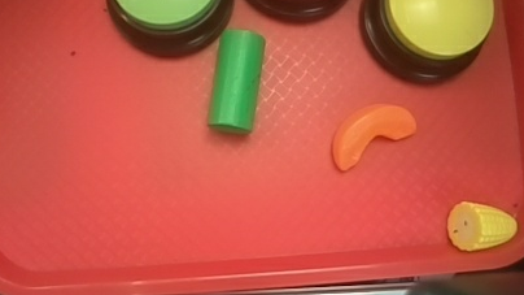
the on-screen vertical direction for getting the cylinder to the yellow button is up
To be in the horizontal centre of the wrist-camera image, the yellow button would need to be nudged to the left.
Carrying the yellow button to the cylinder means a horizontal move to the left in the frame.
